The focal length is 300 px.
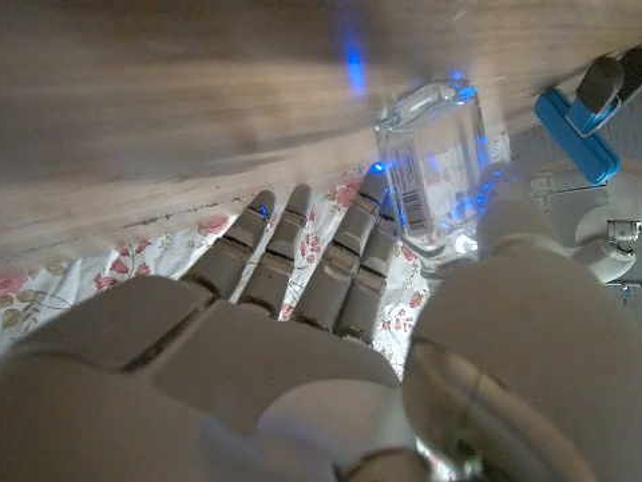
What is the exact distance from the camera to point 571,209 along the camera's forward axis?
29.7cm

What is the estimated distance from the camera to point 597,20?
0.336ft

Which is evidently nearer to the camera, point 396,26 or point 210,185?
point 396,26

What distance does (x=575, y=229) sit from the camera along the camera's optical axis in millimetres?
300

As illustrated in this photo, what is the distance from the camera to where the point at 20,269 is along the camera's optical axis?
38.4 centimetres

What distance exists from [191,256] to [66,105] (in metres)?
0.515

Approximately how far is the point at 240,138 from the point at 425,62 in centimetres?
7.1

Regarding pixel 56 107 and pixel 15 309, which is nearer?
pixel 56 107

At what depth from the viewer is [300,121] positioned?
0.390 feet

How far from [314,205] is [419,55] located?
561 millimetres

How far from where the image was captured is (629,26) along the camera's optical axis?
0.119m

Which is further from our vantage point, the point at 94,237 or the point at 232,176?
the point at 94,237

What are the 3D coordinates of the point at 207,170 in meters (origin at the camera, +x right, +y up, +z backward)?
(-0.056, 0.032, -0.157)

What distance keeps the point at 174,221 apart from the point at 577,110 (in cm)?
38.4

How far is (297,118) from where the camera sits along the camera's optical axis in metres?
0.115

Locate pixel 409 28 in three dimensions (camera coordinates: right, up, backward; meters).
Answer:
(0.022, 0.047, -0.072)

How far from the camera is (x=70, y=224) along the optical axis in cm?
19.3
